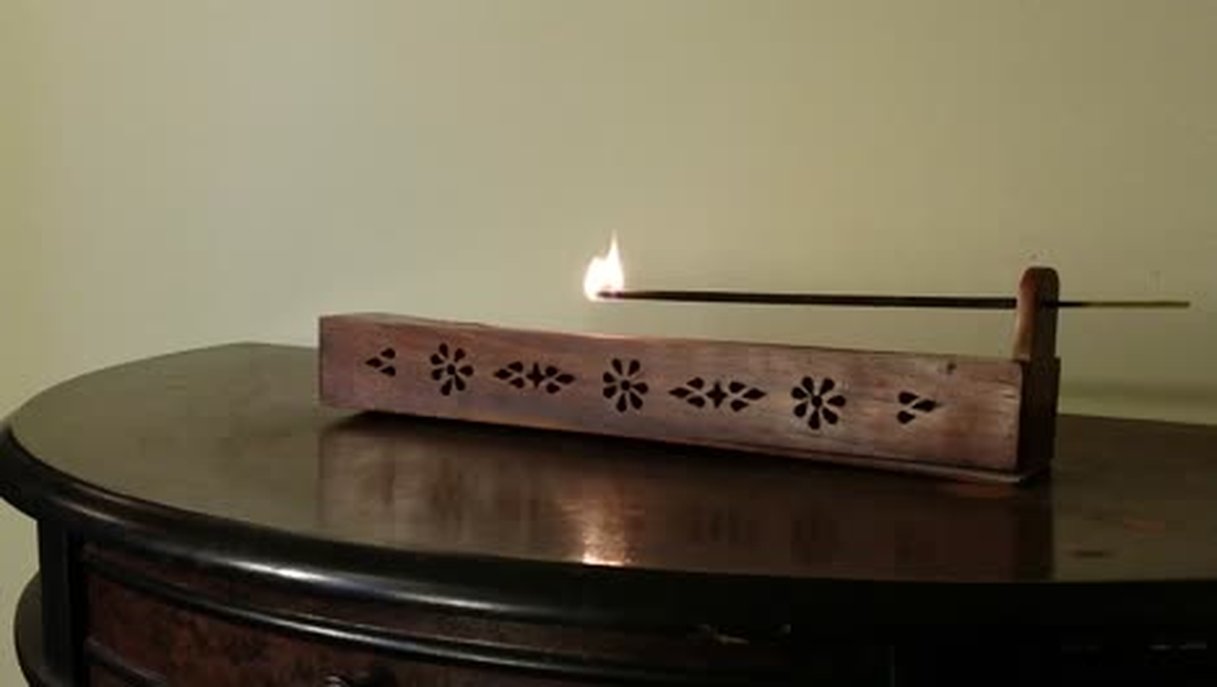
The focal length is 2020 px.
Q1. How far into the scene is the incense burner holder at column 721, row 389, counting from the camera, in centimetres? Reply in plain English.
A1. The distance between the lens and the incense burner holder at column 721, row 389 is 80 centimetres.

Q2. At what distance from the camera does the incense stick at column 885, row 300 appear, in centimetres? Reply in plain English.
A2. In this image, the depth of the incense stick at column 885, row 300 is roughly 83 centimetres.

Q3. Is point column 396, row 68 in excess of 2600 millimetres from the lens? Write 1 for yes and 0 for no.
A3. 0

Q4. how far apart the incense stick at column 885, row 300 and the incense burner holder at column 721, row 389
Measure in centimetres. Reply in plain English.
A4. The Euclidean distance from the incense stick at column 885, row 300 to the incense burner holder at column 721, row 389 measures 8 centimetres.

